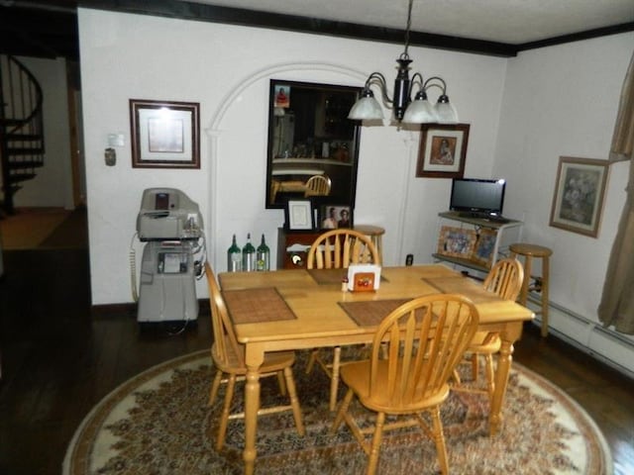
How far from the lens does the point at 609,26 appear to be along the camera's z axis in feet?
10.9

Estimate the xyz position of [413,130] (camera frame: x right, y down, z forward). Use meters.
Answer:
(0.84, -0.93, 4.21)

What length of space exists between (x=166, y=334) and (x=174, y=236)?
2.42 feet

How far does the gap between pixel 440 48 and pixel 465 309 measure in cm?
260

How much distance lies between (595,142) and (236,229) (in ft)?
9.08

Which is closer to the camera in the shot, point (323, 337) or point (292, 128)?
point (323, 337)

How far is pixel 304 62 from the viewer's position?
3807 mm

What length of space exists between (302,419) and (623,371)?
7.30 ft

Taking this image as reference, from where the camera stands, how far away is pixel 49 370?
2.95 m

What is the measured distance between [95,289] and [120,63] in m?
1.70

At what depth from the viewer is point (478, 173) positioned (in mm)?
4547

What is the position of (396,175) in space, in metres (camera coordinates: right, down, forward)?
(0.70, -0.55, 4.28)

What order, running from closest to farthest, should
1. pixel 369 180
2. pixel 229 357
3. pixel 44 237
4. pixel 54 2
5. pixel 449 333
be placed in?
pixel 449 333 < pixel 229 357 < pixel 54 2 < pixel 369 180 < pixel 44 237

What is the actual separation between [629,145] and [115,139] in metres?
3.49

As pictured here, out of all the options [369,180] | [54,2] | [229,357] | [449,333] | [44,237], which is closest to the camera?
[449,333]

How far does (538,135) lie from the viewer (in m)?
4.02

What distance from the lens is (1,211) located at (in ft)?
23.2

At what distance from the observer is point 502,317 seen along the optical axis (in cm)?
229

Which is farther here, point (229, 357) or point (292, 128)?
point (292, 128)

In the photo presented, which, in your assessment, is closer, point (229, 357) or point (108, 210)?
point (229, 357)

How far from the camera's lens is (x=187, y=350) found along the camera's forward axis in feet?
10.8

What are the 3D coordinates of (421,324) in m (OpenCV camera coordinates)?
(0.45, 0.38, 2.12)

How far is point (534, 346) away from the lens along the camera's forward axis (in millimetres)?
3596
